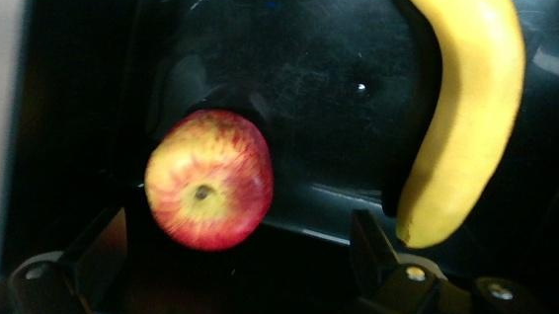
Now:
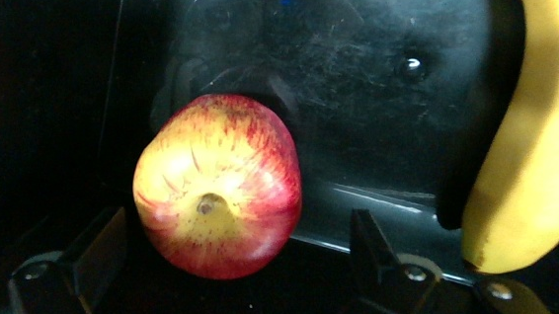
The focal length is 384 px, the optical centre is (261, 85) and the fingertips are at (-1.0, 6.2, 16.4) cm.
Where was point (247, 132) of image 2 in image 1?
[232, 140]
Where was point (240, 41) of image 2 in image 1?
[227, 66]
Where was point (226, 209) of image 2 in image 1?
[217, 196]
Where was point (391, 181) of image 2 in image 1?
[344, 178]
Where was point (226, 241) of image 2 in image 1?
[216, 220]
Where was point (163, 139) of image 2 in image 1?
[170, 145]
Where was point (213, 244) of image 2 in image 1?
[206, 223]
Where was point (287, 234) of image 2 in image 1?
[261, 215]
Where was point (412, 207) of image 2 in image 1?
[361, 199]
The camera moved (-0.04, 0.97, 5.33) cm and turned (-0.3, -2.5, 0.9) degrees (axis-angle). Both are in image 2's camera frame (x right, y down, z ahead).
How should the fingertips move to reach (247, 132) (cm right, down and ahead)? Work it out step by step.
In image 1: (232, 140)
Lens distortion: small
Without the rotation = (232, 140) rotated by (0.3, 2.5, -0.9) degrees = (250, 138)
Shift in y = 138 - 132 = 6 px, too small to triangulate
Estimated depth ≈ 14.5 cm
Right of the camera = (x - centre x) × depth / focal length = (247 - 261) × 14.5 / 384 = -0.5 cm
Down from the camera = (y - centre y) × depth / focal length = (132 - 85) × 14.5 / 384 = 1.8 cm
Offset = (right, down, depth) - fingertips = (-0.5, 1.8, 14.5) - (-1.0, 6.2, 16.4) = (0.5, -4.4, -1.9) cm
Would the fingertips close on that exact spot? no
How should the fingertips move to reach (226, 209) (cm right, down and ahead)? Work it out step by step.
In image 1: (217, 196)
Lens distortion: small
Without the rotation = (217, 196) rotated by (0.3, 2.5, -0.9) degrees = (236, 194)
Shift in y = 194 - 209 = -15 px
Pixels from centre = 194 - 85 = 109 px
Depth = (focal length × move down - pixels from centre × move ahead) / shift = (384 × 0.97 - 109 × 5.33) / (-15) = (372.48 - 580.97) / (-15) = -208.49 / (-15) = 13.9 cm
Right of the camera = (x - centre x) × depth / focal length = (226 - 261) × 13.9 / 384 = -1.3 cm
Down from the camera = (y - centre y) × depth / focal length = (209 - 85) × 13.9 / 384 = 4.5 cm
Offset = (right, down, depth) - fingertips = (-1.3, 4.5, 13.9) - (-1.0, 6.2, 16.4) = (-0.3, -1.7, -2.5) cm
Would the fingertips close on that exact spot? no
